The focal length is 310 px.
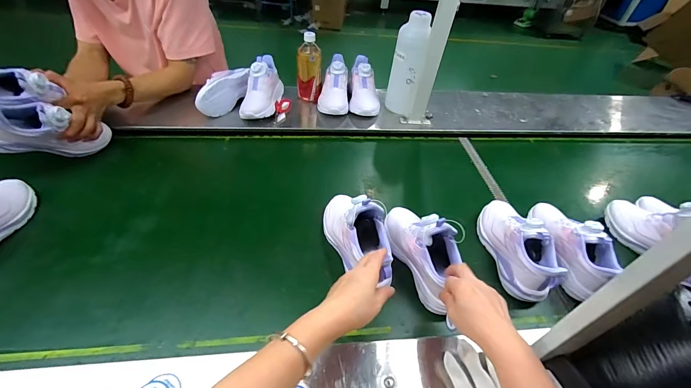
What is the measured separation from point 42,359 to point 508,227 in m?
0.757

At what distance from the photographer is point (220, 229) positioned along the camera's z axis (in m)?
0.651

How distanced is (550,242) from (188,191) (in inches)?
28.94

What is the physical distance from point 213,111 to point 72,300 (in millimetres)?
512

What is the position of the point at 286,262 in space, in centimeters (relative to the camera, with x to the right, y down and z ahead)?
(-11.1, 12.9, 59.5)

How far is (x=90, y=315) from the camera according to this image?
47.4cm

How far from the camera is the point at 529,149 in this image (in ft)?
2.981

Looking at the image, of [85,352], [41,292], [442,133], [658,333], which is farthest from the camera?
[442,133]

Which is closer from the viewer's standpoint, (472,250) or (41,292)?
(41,292)

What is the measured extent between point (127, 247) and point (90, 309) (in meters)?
0.127

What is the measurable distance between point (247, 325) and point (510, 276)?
0.461m

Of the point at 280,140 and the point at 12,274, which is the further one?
the point at 280,140

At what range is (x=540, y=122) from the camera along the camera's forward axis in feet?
3.172

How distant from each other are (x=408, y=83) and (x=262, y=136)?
42.1cm

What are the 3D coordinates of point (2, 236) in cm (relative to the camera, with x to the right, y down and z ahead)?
(-59.8, 7.4, 54.8)

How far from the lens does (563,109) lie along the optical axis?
1.058 meters

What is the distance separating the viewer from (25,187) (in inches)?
23.45

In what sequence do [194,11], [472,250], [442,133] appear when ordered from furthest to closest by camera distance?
1. [442,133]
2. [194,11]
3. [472,250]

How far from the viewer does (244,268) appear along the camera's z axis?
0.583m

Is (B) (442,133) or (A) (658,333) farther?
(B) (442,133)

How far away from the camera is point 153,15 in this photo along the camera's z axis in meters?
0.768

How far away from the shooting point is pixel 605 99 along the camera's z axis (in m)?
1.111

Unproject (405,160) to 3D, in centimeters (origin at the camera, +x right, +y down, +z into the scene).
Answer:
(16.0, -9.1, 84.7)
